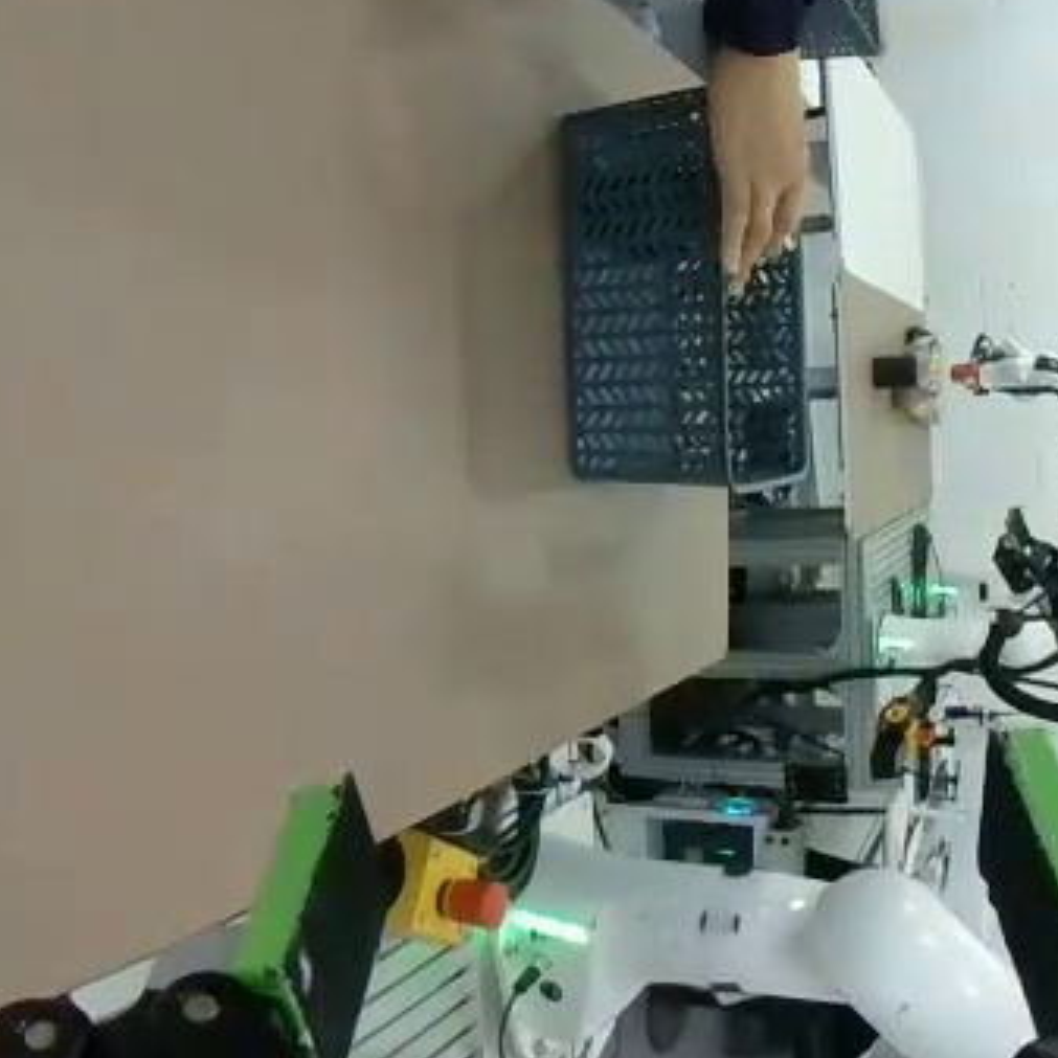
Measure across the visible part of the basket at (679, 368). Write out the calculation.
Actual size ≈ 28.0 cm
Edges: (673, 96), (691, 485)
Size in pixels = sqrt((691 - 673)^2 + (485 - 96)^2) = 389 px
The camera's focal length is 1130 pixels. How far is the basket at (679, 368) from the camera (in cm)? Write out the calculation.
Depth = focal length * actual size / size in pixels = 1130 * 28.0 / 389 = 81.3 cm
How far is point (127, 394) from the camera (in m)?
0.446
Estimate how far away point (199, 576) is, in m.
0.486
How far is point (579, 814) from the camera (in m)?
1.129
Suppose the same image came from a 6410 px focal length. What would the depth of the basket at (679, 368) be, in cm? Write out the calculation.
Depth = focal length * actual size / size in pixels = 6410 * 28.0 / 389 = 461.4 cm
